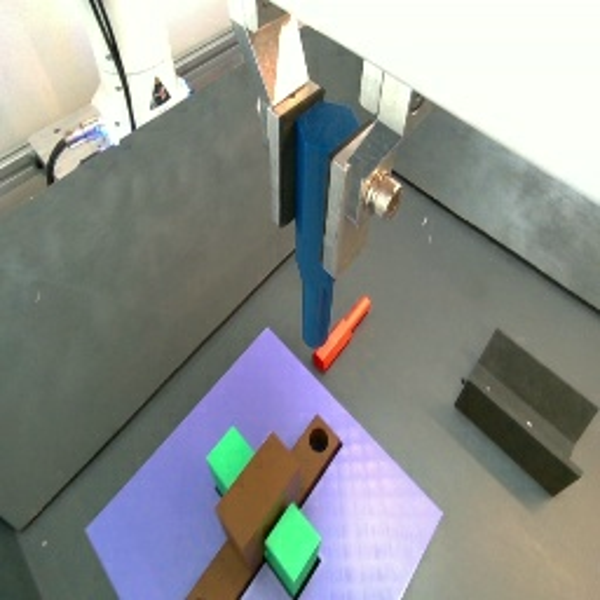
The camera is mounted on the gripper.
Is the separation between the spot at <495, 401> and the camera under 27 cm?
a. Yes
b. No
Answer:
b
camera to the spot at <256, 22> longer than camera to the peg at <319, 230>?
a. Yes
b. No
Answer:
b
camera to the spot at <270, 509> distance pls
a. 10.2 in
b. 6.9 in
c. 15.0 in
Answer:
a
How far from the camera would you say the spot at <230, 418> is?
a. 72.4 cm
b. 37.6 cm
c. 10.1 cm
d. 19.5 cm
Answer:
b
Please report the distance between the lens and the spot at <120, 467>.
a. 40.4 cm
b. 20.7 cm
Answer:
a
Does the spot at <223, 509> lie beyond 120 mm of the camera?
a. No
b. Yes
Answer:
b
